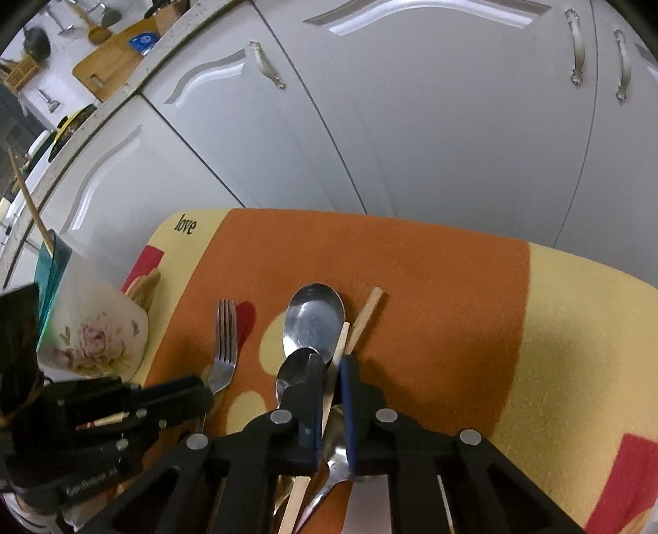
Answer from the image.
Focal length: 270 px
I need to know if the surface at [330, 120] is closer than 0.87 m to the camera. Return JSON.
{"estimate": true}

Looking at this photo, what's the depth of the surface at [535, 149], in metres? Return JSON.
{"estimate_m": 0.287}

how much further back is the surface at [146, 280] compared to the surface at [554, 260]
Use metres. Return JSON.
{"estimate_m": 0.163}

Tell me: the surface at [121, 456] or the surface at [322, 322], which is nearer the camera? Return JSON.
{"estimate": "surface at [121, 456]"}

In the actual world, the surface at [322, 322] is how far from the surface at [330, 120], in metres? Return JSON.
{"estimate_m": 0.421}

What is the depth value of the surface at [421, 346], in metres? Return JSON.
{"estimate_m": 0.127}

